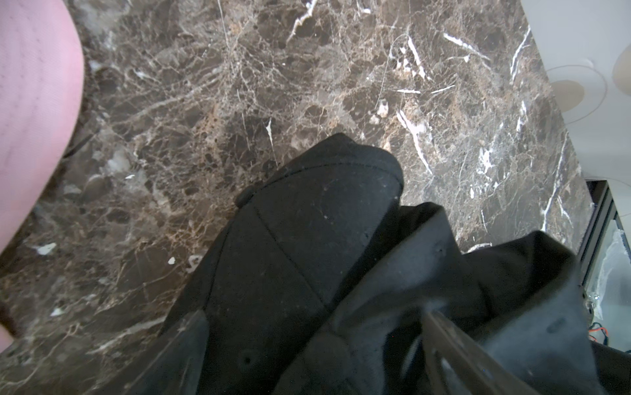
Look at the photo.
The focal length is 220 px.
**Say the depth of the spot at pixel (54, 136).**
111mm

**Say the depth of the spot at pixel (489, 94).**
274mm

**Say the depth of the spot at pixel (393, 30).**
213mm

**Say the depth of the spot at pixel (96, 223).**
122mm

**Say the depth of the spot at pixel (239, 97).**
154mm

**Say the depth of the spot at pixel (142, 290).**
130mm

